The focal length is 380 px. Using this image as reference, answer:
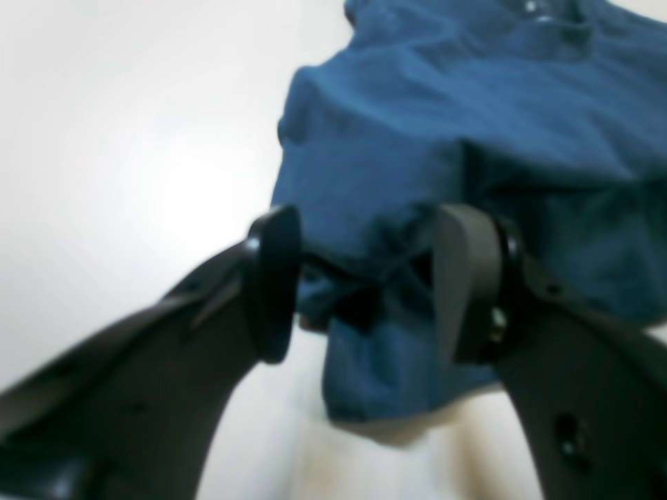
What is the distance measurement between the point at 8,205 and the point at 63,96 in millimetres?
59

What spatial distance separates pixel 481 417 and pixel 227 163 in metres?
0.168

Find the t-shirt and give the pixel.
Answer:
[544, 139]

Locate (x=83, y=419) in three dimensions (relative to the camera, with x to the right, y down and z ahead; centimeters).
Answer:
(-3.3, 2.3, 5.3)

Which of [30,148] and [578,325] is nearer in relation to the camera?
[578,325]

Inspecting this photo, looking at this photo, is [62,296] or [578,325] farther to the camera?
[62,296]

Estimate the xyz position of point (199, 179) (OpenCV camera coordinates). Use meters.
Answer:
(-0.062, -0.033, 0.185)

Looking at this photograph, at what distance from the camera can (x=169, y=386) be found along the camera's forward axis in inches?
2.76

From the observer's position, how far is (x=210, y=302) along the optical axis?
0.081 meters

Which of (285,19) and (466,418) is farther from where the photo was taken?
(285,19)

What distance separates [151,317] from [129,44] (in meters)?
0.197

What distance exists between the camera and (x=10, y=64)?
0.642 ft

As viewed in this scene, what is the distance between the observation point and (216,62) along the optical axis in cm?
21.1

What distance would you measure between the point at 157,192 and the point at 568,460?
0.594 feet

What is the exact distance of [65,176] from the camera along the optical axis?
179 mm

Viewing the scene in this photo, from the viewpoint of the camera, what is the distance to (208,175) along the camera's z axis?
0.613 ft

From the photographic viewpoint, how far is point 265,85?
20.9 centimetres

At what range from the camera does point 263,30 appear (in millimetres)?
223

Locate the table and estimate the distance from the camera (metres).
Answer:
[60, 173], 0.179 metres
